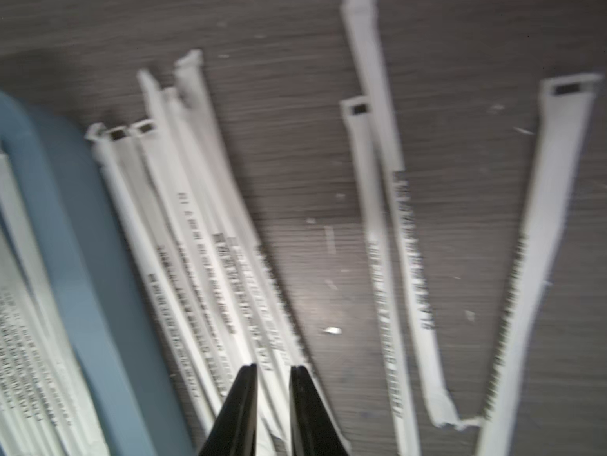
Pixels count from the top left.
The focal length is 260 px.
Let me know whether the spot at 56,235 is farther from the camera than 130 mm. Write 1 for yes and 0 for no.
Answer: 1
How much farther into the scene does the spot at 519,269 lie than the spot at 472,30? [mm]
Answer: From the viewpoint, the spot at 519,269 is farther than the spot at 472,30 by approximately 22 mm.
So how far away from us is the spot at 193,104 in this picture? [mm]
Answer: The depth of the spot at 193,104 is 145 mm.
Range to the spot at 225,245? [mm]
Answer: The camera sees the spot at 225,245 at a depth of 160 mm.
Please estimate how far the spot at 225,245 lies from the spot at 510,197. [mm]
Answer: The real-world distance between the spot at 225,245 and the spot at 510,197 is approximately 161 mm.
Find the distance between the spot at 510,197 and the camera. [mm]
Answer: The depth at the spot at 510,197 is 150 mm.
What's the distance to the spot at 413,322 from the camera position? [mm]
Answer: From the viewpoint of this photo, the spot at 413,322 is 169 mm away.
